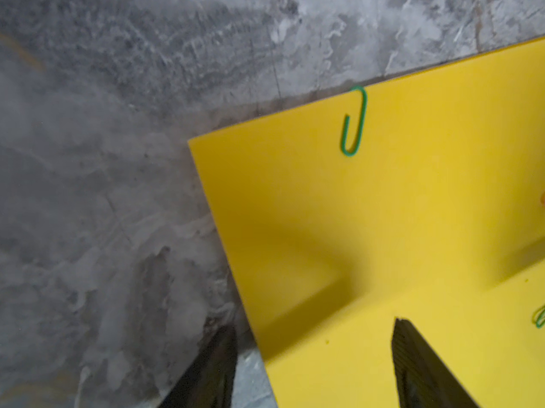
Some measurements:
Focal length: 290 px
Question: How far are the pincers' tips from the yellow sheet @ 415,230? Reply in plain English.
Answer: Distance is 5.0 cm.

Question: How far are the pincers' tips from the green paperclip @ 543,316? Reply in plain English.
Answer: Distance is 13.0 cm.

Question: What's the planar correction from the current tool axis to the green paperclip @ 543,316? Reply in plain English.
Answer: Go 11.7 cm to the right and 4.1 cm down.

